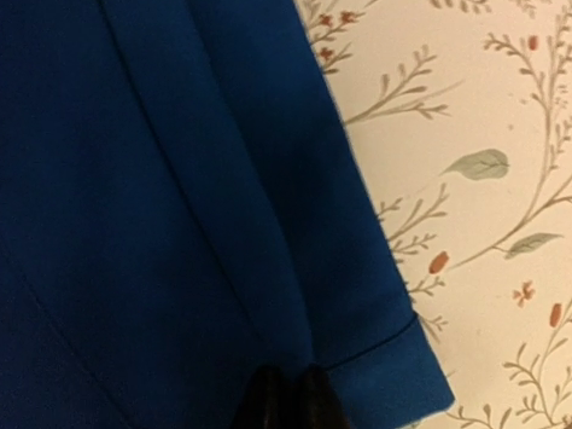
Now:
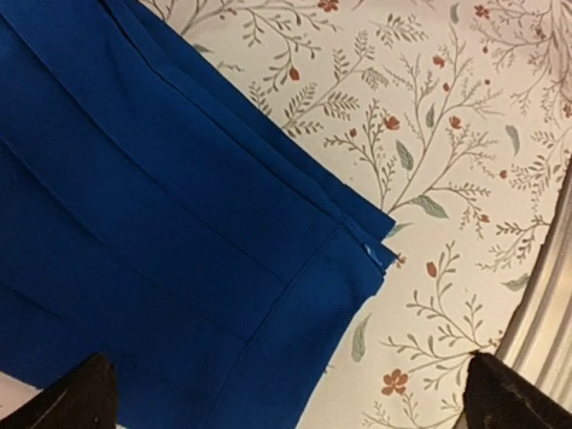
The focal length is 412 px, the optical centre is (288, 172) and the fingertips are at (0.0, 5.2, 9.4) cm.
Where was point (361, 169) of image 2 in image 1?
[528, 116]
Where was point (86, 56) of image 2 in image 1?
out of view
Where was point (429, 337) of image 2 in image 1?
[506, 410]
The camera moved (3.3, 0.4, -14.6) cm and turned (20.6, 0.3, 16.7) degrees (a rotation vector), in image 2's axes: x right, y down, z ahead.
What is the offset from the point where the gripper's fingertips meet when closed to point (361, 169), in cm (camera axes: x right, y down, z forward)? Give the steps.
Same point in image 1: (528, 116)
Lens distortion: too large to triangulate
Estimated depth ≈ 27.9 cm
Right of the camera = (x - centre x) * depth / focal length = (361 - 288) * 27.9 / 412 = 4.9 cm
Down from the camera = (y - centre y) * depth / focal length = (169 - 172) * 27.9 / 412 = -0.2 cm
Offset = (right, down, depth) - fingertips = (4.9, -0.2, 27.9) - (0.0, 5.2, 9.4) = (4.9, -5.4, 18.5) cm
Is that point where the fingertips would close? no
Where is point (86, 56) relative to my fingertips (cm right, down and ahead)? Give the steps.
Same point in image 1: out of view, so can't triangulate
Estimated depth ≈ 24.6 cm
Right of the camera ≈ -13.6 cm
Down from the camera ≈ -7.8 cm
Offset = (right, down, depth) - fingertips = (-13.6, -7.8, 24.6) - (0.0, 5.2, 9.4) = (-13.6, -13.0, 15.2) cm
Is that point where the fingertips would close? no
